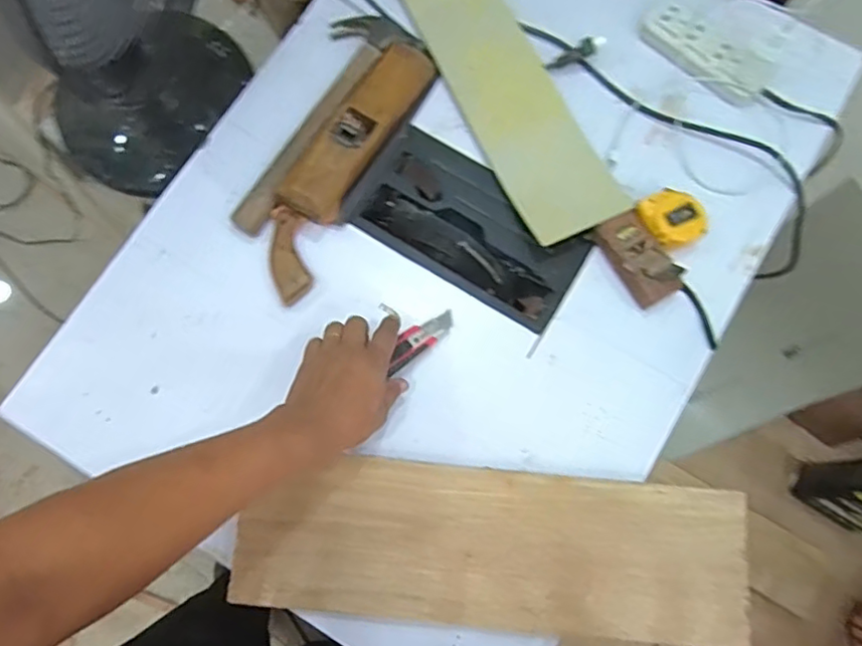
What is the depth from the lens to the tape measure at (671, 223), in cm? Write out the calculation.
Edge pixels: (654, 192), (693, 243)
Physical span parallel to the image plane ≈ 7.0 cm
Span in the image = √((693 - 654)² + (243 - 192)²) = 64 px
Focal length ≈ 610 px
Distance from the camera = focal length · physical span / span in the image = 610 · 7.0 / 64 = 66.7 cm
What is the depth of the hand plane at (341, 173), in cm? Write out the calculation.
Edge pixels: (412, 45), (271, 279)
Physical span parallel to the image plane ≈ 30.3 cm
Span in the image = √((412 - 271)² + (279 - 45)²) = 273 px
Distance from the camera = focal length · physical span / span in the image = 610 · 30.3 / 273 = 67.7 cm
